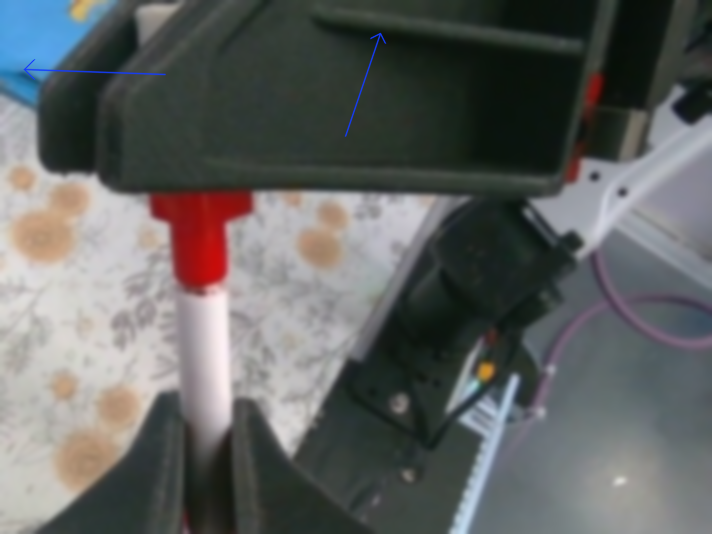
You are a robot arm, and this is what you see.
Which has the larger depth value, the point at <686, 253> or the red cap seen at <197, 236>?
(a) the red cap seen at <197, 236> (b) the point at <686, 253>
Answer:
(b)
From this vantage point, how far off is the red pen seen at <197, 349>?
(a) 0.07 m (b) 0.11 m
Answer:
(b)
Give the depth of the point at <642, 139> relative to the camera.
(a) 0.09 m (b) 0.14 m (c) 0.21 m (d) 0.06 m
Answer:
(b)
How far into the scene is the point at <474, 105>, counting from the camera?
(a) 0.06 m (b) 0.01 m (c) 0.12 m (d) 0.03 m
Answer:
(c)
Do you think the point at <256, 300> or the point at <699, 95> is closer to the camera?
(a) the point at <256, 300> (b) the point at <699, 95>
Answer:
(b)
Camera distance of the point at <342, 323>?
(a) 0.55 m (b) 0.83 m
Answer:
(a)
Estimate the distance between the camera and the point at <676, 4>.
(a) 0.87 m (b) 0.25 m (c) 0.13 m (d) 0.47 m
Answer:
(c)
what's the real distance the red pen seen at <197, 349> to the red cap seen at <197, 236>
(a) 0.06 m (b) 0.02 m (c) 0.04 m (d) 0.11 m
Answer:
(b)
